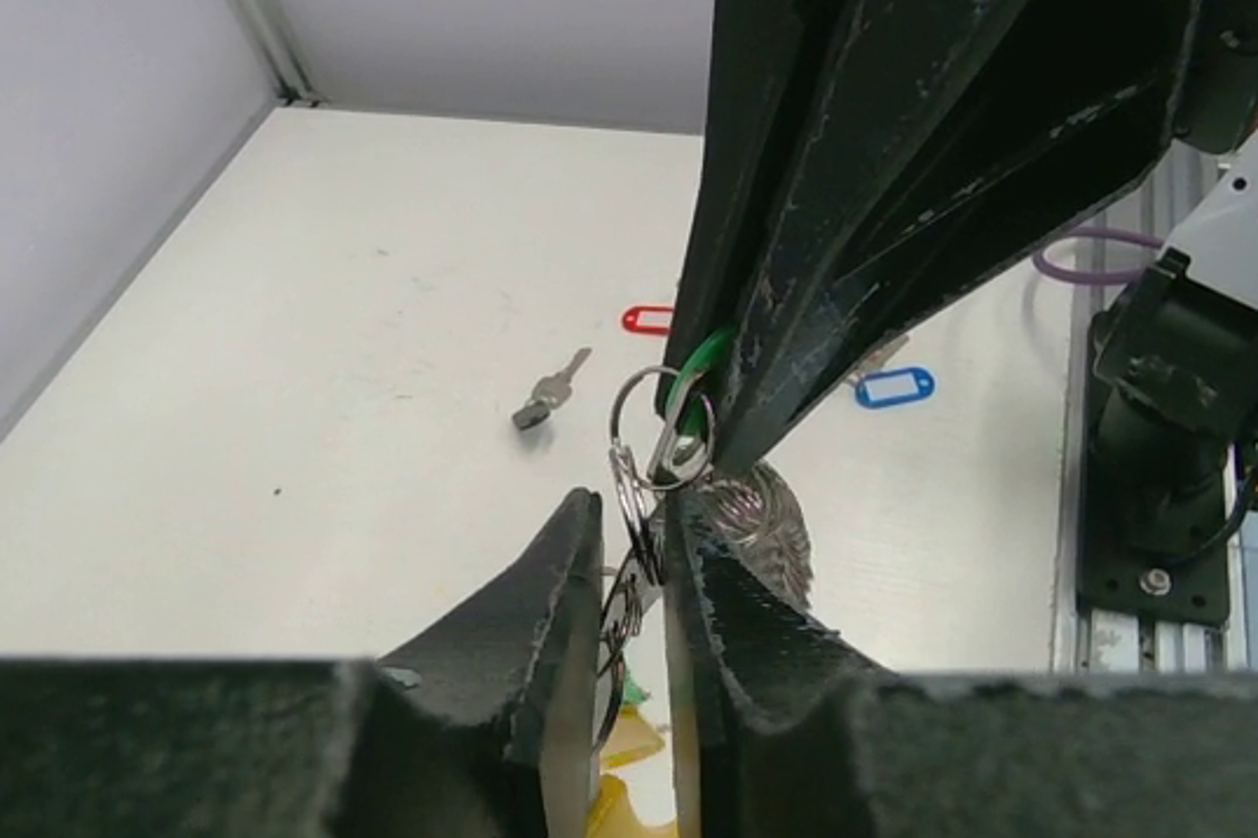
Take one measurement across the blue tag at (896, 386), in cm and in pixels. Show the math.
Actual span: about 4.9 cm
Edge pixels: (855, 393), (933, 380)
Span in pixels = sqrt((933 - 855)^2 + (393 - 380)^2) = 79 px
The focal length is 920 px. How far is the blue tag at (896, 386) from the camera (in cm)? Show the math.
Depth = focal length * actual span / span in pixels = 920 * 4.9 / 79 = 57.1 cm
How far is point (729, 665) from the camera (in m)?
0.077
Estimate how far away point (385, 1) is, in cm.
80.2
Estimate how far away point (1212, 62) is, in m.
0.116
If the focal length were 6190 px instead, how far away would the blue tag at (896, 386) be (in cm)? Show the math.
Depth = focal length * actual span / span in pixels = 6190 * 4.9 / 79 = 383.9 cm
